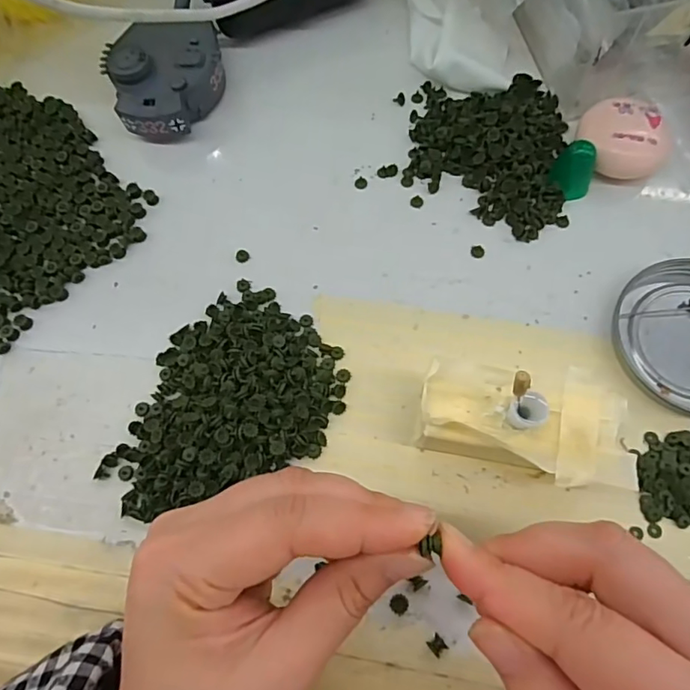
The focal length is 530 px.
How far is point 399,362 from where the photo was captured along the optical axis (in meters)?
0.268

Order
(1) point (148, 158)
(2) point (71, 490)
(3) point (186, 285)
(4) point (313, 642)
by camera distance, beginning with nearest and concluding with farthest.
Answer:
(4) point (313, 642), (2) point (71, 490), (3) point (186, 285), (1) point (148, 158)

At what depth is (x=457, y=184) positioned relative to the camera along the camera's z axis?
30.0 centimetres

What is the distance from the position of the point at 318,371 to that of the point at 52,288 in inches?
6.07

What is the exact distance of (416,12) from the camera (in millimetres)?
336

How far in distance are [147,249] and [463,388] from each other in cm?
19.1

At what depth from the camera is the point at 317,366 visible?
0.864 ft

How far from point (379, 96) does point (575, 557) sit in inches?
10.99

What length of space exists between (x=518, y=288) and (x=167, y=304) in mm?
186

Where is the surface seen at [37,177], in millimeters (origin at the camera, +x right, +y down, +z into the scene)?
(-181, -99, 310)

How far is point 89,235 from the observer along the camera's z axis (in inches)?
11.59

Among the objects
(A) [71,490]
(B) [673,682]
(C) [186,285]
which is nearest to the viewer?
(B) [673,682]

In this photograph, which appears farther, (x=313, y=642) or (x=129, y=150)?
(x=129, y=150)

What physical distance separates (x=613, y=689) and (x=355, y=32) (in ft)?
1.195

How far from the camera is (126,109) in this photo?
0.300 m

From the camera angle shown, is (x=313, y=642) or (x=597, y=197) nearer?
(x=313, y=642)

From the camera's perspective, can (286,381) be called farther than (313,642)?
Yes

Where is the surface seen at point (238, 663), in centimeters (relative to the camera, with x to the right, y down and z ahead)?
(-3.1, 9.1, 15.5)

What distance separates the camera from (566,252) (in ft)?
0.925

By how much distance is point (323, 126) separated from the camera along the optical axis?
1.054ft

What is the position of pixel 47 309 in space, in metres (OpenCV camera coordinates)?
(-0.161, -0.020, 0.287)

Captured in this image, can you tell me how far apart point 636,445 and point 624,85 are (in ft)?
0.689

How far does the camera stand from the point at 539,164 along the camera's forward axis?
0.290m
